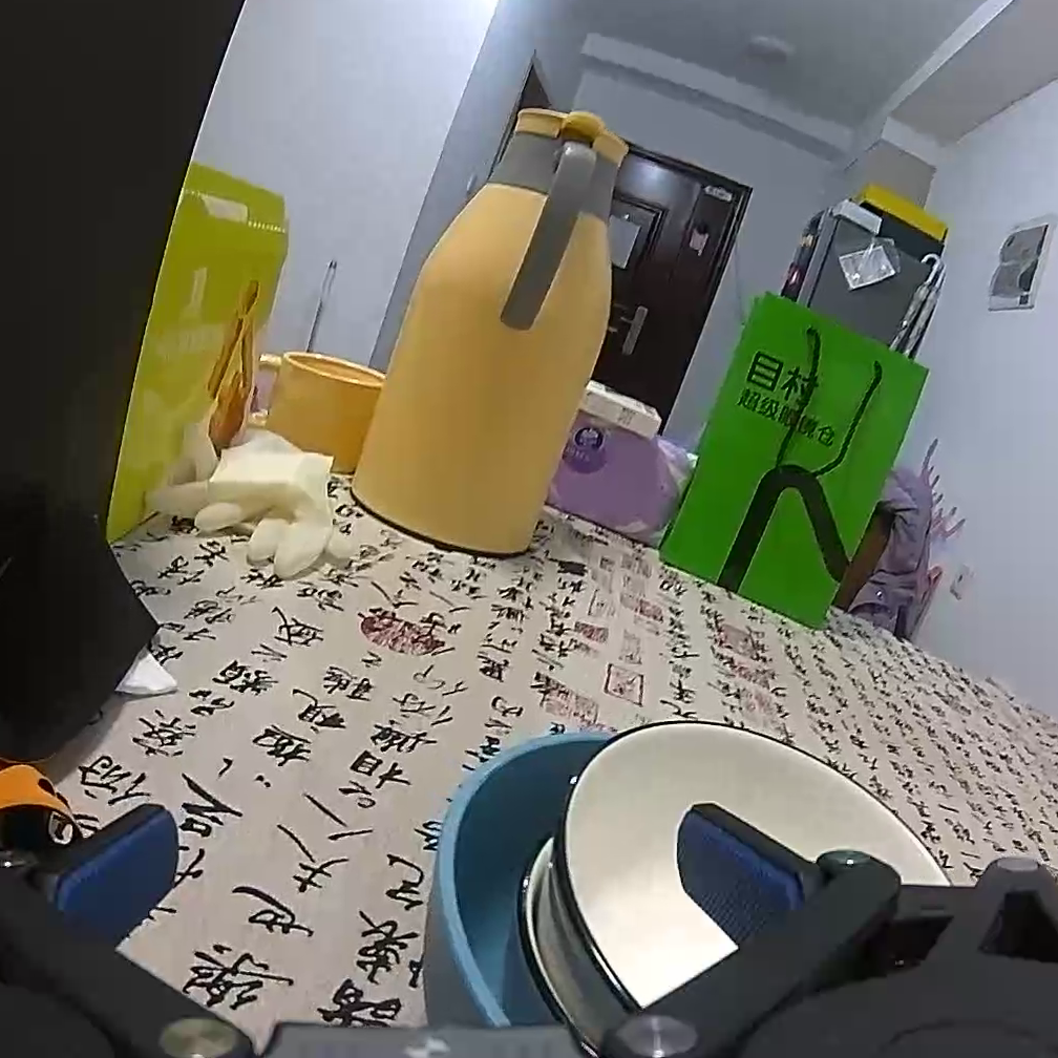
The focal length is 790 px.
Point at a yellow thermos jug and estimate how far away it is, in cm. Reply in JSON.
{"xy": [506, 323], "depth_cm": 48.9}
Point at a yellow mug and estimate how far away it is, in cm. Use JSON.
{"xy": [319, 395], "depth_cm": 61.7}
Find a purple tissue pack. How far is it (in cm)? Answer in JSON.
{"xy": [622, 480], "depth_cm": 74.3}
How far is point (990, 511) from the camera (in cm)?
185.2
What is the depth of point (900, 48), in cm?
237.4
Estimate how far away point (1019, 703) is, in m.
0.781
